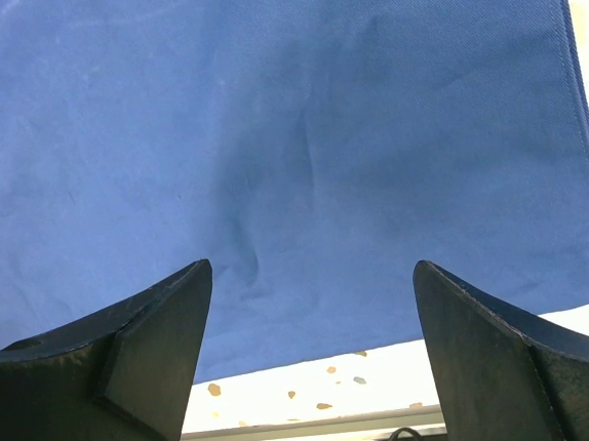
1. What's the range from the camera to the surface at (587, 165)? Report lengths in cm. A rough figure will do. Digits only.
16
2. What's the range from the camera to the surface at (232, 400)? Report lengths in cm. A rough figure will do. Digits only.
32
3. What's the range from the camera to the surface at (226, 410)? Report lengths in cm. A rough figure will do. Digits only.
33
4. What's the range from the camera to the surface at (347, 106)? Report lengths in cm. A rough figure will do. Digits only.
18
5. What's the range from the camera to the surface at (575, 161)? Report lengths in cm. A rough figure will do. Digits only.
16
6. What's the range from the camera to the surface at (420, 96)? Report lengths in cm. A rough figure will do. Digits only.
17
